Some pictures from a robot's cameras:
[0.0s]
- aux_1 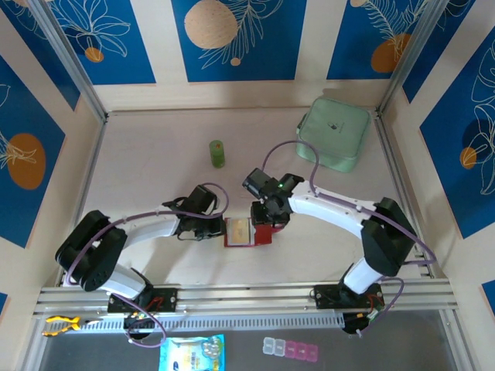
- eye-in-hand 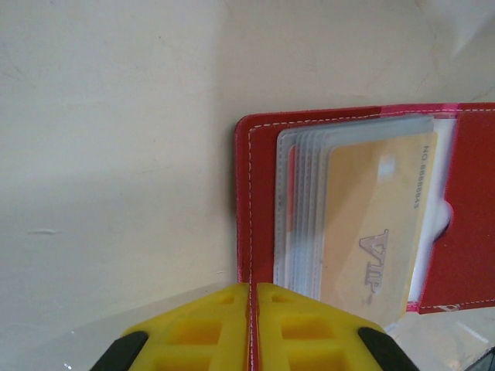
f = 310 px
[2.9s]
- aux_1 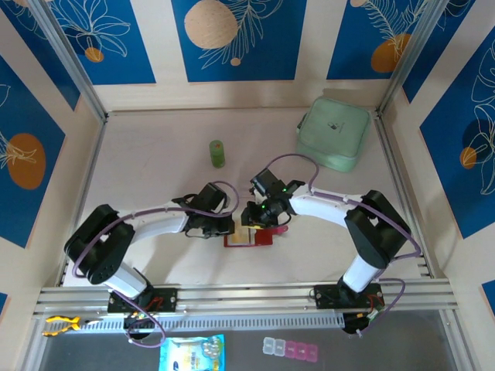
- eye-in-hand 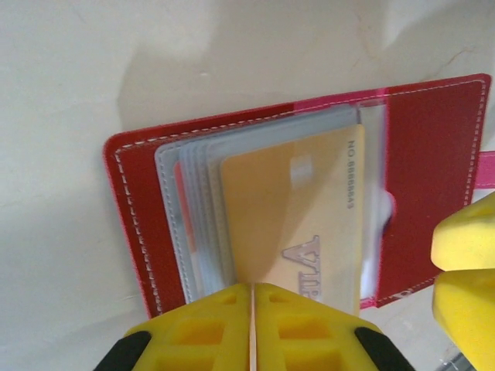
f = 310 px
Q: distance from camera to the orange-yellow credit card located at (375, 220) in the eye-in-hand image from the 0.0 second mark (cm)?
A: 10.6 centimetres
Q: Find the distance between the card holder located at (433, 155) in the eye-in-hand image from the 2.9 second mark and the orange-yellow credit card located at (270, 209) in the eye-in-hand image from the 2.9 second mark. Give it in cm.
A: 9.1 centimetres
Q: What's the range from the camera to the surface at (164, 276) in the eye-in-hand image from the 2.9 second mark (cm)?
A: 8.7 centimetres
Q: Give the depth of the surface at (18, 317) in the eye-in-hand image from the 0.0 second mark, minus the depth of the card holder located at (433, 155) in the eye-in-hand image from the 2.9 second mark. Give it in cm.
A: -6.5 centimetres
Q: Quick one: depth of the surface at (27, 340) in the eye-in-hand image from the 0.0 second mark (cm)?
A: 7.3 centimetres
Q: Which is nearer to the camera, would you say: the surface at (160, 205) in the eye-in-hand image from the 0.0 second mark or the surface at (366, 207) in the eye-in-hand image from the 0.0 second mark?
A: the surface at (160, 205) in the eye-in-hand image from the 0.0 second mark
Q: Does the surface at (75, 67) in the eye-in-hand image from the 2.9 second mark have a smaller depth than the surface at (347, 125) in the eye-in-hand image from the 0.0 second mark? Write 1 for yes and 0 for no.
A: 1
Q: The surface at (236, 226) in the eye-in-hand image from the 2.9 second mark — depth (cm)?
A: 8.9 centimetres
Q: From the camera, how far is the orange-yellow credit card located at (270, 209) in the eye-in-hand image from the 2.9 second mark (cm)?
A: 9.3 centimetres
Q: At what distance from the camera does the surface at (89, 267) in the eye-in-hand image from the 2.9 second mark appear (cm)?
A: 8.3 centimetres
